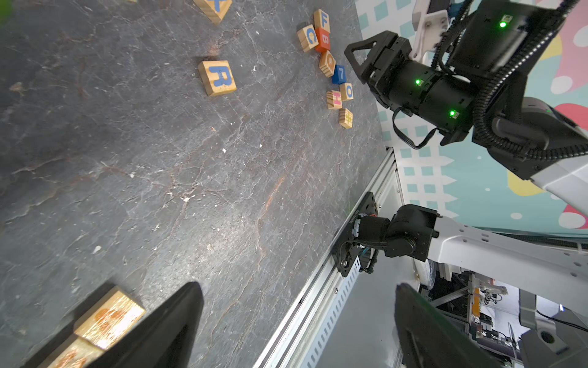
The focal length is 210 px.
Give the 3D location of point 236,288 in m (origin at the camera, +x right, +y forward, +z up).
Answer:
(-0.071, 0.246, -0.123)

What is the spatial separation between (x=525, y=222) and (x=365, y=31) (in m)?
0.637

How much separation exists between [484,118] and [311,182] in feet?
0.758

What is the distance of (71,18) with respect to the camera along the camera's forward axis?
15.1 centimetres

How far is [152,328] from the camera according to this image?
6.8cm

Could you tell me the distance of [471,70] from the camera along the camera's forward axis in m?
0.222

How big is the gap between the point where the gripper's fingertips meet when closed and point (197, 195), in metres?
0.163

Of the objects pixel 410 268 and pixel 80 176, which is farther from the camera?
pixel 410 268

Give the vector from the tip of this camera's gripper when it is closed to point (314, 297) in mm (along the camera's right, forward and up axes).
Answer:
(31, 258, -141)

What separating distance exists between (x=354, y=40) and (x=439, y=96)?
12.04 inches

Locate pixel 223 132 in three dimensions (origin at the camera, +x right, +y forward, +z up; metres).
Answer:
(-0.084, 0.237, 0.050)

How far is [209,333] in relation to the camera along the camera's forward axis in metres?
0.222

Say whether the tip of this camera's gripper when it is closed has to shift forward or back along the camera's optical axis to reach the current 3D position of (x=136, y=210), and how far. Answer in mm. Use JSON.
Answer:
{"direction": "forward", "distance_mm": 83}

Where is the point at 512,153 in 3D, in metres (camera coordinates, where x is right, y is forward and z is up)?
(0.226, 0.214, 0.025)

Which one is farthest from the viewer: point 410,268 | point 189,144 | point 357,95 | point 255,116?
point 410,268

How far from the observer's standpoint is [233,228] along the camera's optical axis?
24.4 cm

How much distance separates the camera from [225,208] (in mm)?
238

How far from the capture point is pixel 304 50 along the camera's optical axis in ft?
1.122

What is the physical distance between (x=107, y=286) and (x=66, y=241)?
1.74 inches

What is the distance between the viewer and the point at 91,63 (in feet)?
0.521

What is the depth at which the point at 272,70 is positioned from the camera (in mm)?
293

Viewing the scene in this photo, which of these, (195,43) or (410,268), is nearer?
(195,43)

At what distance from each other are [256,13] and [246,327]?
380mm

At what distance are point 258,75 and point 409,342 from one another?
0.943 ft

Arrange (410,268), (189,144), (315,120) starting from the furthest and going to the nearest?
(410,268), (315,120), (189,144)

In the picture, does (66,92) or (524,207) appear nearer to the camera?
(66,92)

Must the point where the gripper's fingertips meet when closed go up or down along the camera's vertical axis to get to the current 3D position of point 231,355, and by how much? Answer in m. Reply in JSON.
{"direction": "down", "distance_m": 0.143}
